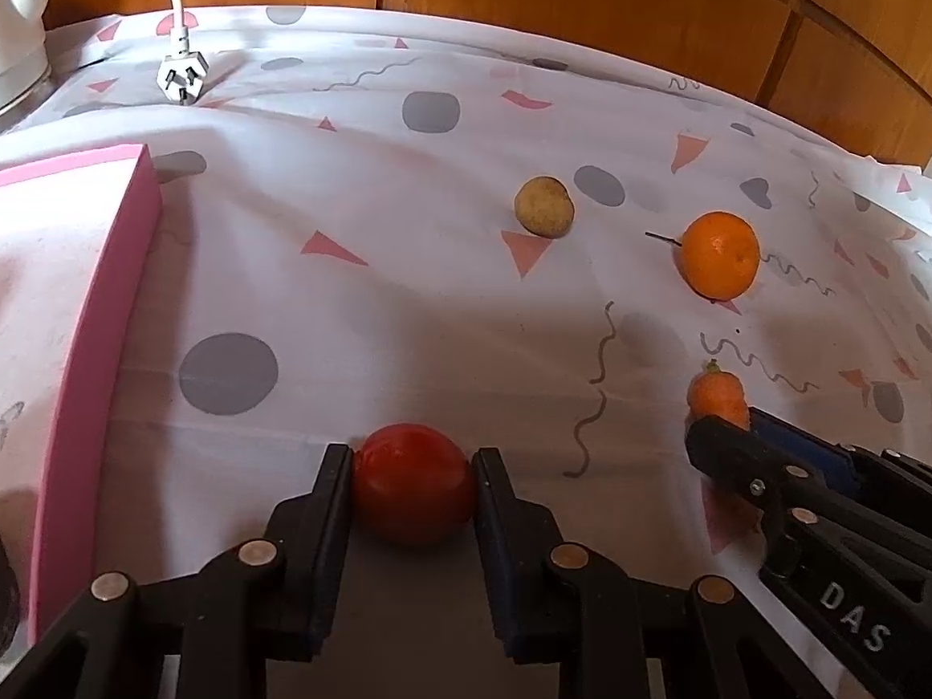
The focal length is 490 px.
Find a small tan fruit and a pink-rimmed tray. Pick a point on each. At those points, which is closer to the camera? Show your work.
Small tan fruit: pixel (545, 210), depth ≈ 20.0 cm
Pink-rimmed tray: pixel (14, 272), depth ≈ 15.3 cm
Comparison: 15.3 < 20.0
Answer: pink-rimmed tray
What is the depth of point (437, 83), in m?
0.294
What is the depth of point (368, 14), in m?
0.318
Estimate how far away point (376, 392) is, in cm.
14.3
